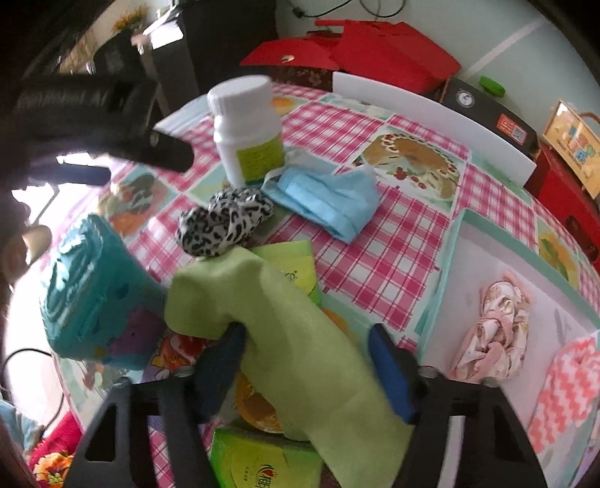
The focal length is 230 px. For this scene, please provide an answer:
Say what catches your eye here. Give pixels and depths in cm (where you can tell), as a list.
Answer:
- teal box (93,293)
- blue face mask (326,198): 16.9 cm
- green cloth (284,338): 10.4 cm
- white pill bottle (247,127): 14.7 cm
- pink zigzag cloth (566,390)
- white tray (483,262): 15.8 cm

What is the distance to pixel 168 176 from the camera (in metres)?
0.231

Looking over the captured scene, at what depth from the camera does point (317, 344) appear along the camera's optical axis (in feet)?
0.328

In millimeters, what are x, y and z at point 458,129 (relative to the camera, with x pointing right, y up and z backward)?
(252, 221, -266)

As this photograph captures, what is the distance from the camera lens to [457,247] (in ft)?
0.541

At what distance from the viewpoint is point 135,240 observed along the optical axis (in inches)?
7.52

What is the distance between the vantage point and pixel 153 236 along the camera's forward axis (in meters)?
0.192

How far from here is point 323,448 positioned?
3.44 inches

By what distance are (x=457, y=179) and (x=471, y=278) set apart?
132 millimetres

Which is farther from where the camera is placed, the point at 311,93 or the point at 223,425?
the point at 311,93

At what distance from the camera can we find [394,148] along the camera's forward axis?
9.33 inches

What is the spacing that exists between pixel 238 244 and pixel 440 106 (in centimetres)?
37.9

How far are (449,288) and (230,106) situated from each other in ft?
0.686

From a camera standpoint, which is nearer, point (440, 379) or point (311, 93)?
point (440, 379)

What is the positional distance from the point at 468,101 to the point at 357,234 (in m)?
0.324

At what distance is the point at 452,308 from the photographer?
14.2cm

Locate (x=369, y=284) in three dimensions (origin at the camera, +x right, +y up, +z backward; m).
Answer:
(0.046, -0.014, -0.159)

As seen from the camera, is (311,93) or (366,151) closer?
(366,151)
